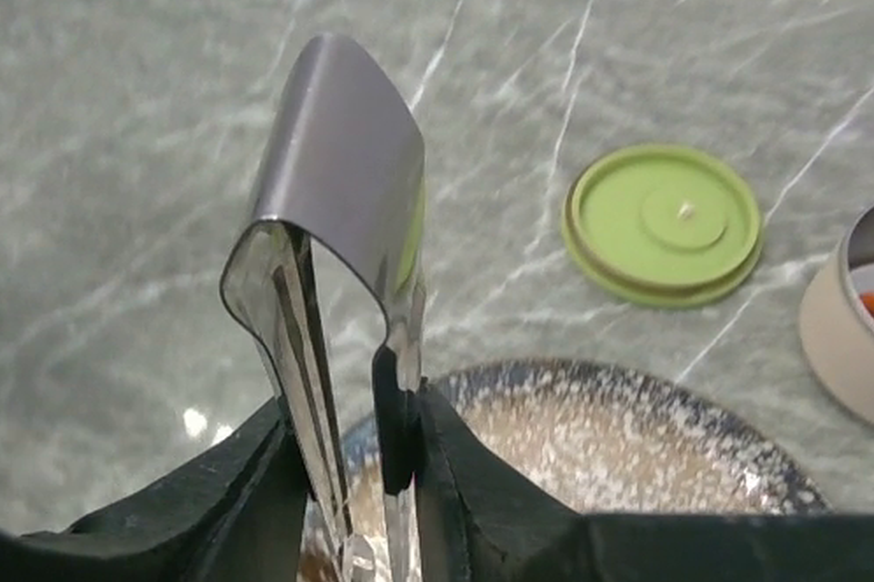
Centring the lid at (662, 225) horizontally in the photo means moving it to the left.
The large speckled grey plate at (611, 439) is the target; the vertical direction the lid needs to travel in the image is down.
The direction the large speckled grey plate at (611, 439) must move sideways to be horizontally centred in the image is left.
